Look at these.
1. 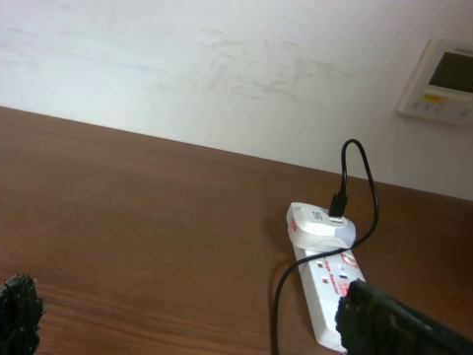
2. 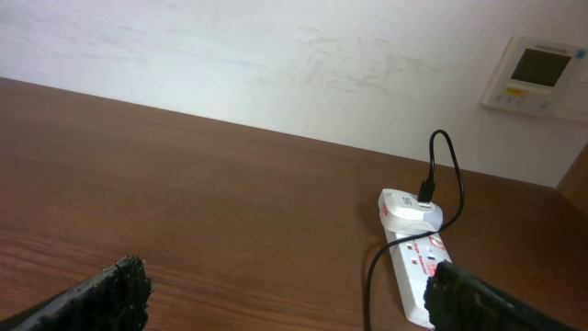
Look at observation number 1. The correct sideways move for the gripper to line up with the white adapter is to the right.
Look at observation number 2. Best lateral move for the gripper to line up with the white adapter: right.
